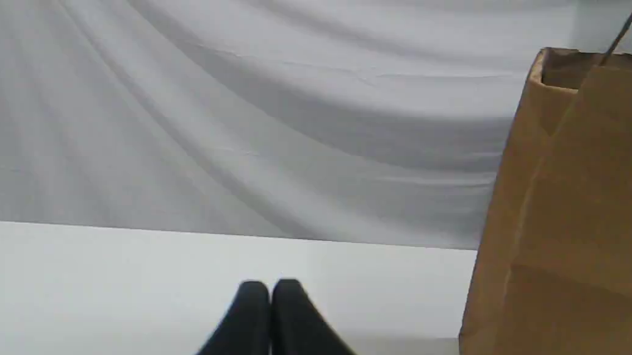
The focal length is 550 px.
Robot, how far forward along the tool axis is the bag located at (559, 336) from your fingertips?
~18.4 cm
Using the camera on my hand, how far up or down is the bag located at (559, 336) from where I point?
Down by 13.4 cm
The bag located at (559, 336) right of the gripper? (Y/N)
Y
